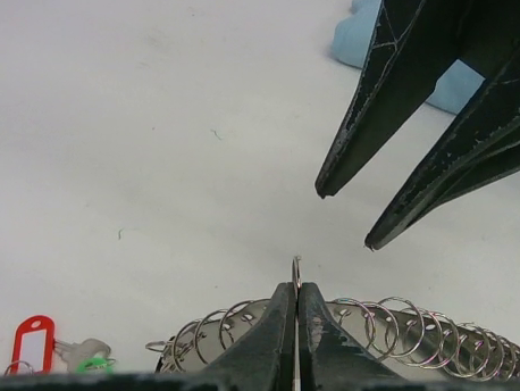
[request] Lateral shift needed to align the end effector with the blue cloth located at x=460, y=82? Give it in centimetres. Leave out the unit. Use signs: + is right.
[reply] 16.4
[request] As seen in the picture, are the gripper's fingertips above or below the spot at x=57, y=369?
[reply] above
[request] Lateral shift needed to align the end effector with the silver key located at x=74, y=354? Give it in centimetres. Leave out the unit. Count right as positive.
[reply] -14.0
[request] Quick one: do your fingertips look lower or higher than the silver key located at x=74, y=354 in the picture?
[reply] higher
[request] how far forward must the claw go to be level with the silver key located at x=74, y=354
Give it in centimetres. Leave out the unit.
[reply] 3.7
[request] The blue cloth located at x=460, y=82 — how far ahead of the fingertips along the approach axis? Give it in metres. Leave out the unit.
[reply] 0.325
